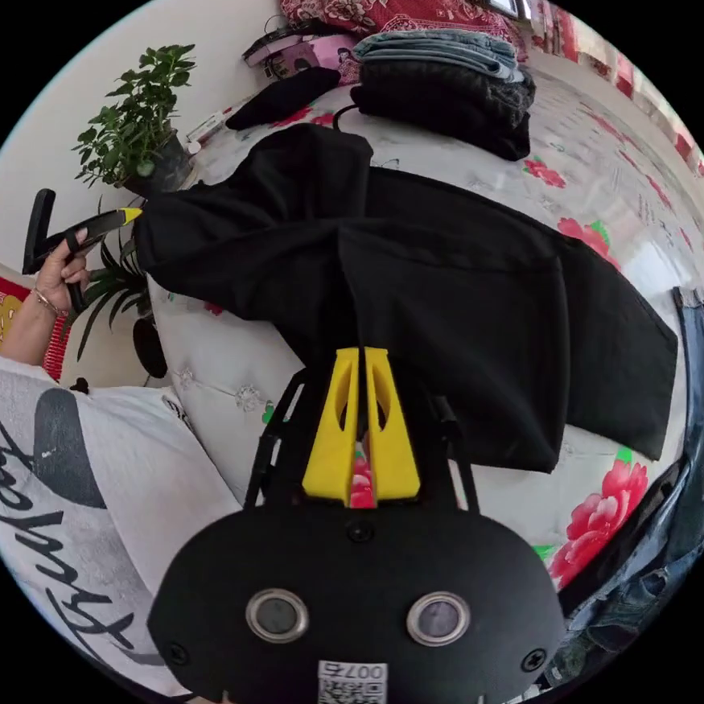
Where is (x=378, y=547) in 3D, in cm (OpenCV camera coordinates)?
(0.6, 4.4, 3.9)

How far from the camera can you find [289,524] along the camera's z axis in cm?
4.5

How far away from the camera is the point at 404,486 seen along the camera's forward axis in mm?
58

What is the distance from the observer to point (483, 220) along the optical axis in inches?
9.75

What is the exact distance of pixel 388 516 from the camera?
4.6 cm

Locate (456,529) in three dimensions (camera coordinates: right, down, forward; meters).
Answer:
(0.025, 0.043, 0.041)

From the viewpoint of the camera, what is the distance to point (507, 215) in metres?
0.244

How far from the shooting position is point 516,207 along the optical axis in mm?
260

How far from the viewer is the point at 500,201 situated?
26.8cm

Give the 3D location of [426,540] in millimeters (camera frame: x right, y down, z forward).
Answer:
(17, 43, 40)

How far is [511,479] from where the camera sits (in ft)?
0.660

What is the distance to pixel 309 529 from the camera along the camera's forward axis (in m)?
0.043
